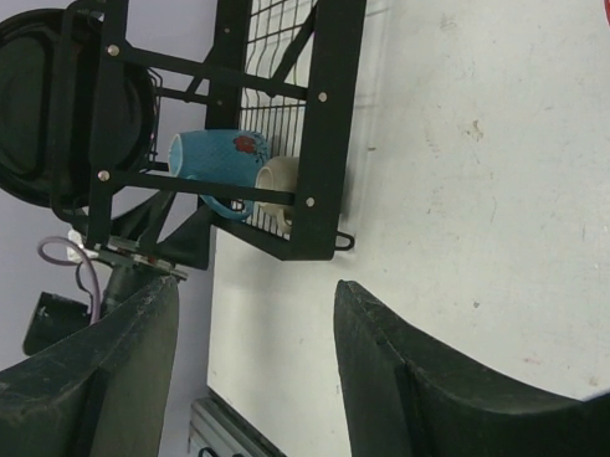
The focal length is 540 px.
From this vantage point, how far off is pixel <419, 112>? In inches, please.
Its depth is about 18.2 inches.
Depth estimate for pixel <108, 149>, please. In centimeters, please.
I'd say 40.6 centimeters.
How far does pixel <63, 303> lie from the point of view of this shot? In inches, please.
About 22.5 inches.
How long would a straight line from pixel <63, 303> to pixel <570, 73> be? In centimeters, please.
They're about 51.7 centimeters apart.
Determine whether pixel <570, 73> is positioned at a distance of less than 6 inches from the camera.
No.
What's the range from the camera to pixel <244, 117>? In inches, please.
Pixel <244, 117> sits about 29.1 inches away.
